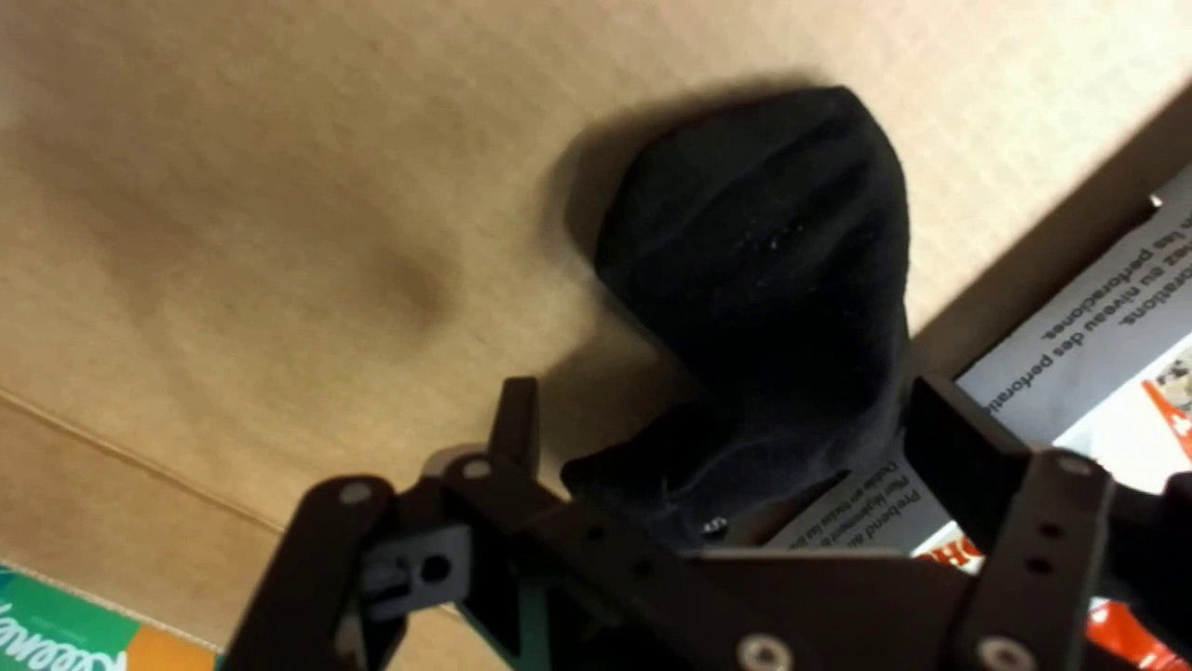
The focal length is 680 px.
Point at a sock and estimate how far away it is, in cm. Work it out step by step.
Position in the image: (755, 231)
Opposite edges: (721, 517), (786, 94)
Apparent size = √((786 - 721)² + (517 - 94)²) = 428 px
Actual size ≈ 10.6 cm
Distance from the camera = focal length × actual size / apparent size = 680 × 10.6 / 428 = 16.8 cm
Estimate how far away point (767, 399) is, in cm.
16.6
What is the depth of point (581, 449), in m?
0.21
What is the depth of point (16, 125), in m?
0.16
